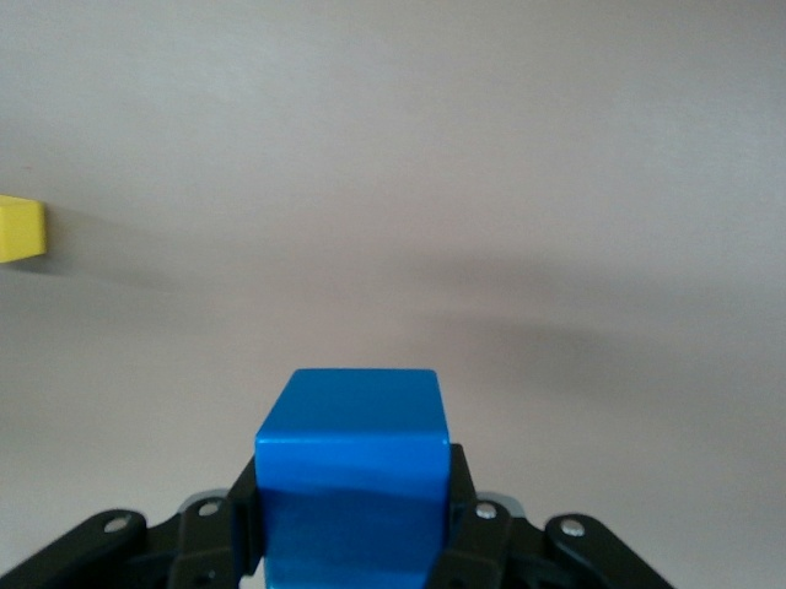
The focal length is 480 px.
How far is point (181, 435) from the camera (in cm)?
49.5
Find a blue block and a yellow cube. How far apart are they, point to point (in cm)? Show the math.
Blue block: pixel (350, 480), depth ≈ 12.4 cm
Yellow cube: pixel (22, 230), depth ≈ 41.7 cm
Difference across the image ≈ 33.7 cm
Depth difference = 41.7 − 12.4 = 29.3 cm
Straight-line distance = √(difference across the image² + depth difference²) = √(33.7² + 29.3²) = 44.7 cm
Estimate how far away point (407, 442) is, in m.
0.123
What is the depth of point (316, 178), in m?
0.417
